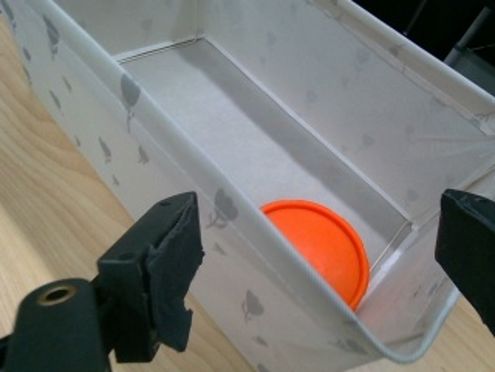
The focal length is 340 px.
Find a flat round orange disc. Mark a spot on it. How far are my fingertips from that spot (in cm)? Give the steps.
Where the fingertips would meet: at (318, 205), depth ≈ 11.2 cm
Flat round orange disc: at (320, 247), depth ≈ 37.6 cm
Ahead = object depth - fingertip depth = 37.6 - 11.2 = 26.4 cm
Right of the fingertips ≈ 2.4 cm
Down from the fingertips ≈ 6.2 cm
Distance = √(ahead² + right² + down²) = √(26.4² + 2.4² + 6.2²) = 27.2 cm
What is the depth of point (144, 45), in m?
0.497
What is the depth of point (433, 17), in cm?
182.2
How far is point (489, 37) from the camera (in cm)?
157.7
